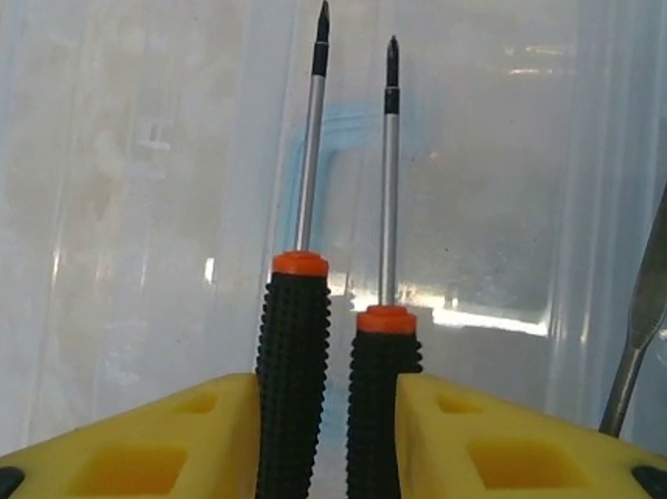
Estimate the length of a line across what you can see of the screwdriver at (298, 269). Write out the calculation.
Actual size ≈ 1.1 cm
Edge pixels: (272, 268), (328, 272)
Size in pixels = √((328 − 272)² + (272 − 268)²) = 56 px
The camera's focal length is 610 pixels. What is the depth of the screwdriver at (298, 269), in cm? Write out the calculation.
Depth = focal length × actual size / size in pixels = 610 × 1.1 / 56 = 12.0 cm
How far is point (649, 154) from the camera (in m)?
0.20
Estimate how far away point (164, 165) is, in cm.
27.1
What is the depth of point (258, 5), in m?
0.26
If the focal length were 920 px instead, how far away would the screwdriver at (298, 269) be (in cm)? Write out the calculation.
Depth = focal length × actual size / size in pixels = 920 × 1.1 / 56 = 18.1 cm
